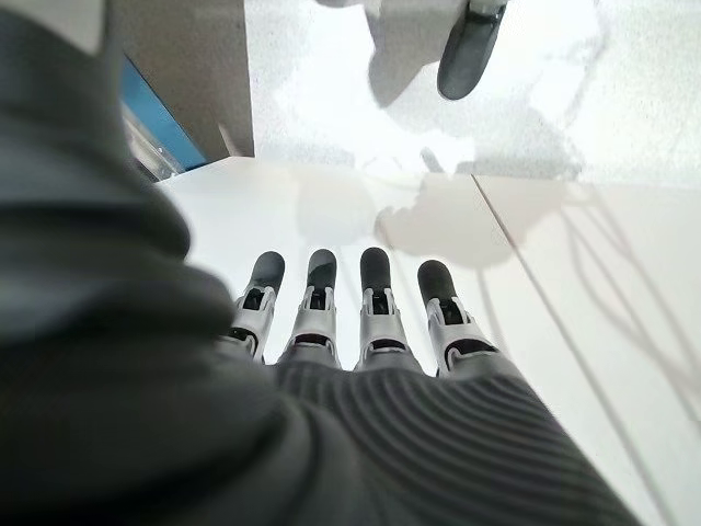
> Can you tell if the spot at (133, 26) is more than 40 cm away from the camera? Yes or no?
yes
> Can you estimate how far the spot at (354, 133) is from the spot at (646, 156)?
46.0 cm
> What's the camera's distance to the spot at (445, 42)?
49.5 cm
